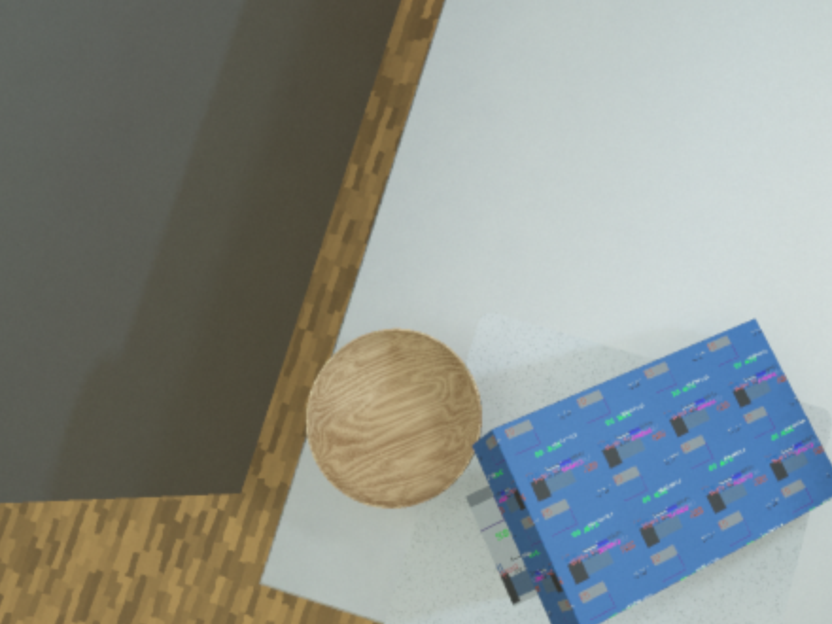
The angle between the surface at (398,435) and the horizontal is 0 degrees.
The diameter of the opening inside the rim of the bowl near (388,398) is 12.8 cm.
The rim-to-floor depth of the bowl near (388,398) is 4.7 cm.
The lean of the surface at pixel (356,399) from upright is 56 degrees.
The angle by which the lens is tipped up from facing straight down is 14 degrees.
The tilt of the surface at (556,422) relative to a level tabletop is 26 degrees.
